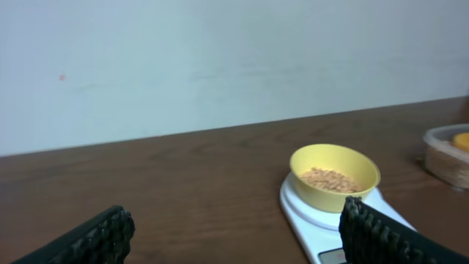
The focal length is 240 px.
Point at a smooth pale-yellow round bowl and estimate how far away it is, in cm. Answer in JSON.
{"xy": [335, 158], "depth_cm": 38.6}
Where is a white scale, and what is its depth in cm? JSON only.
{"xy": [315, 223], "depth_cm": 31.8}
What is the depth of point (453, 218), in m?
0.36
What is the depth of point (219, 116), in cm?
63.1
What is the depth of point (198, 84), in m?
0.58
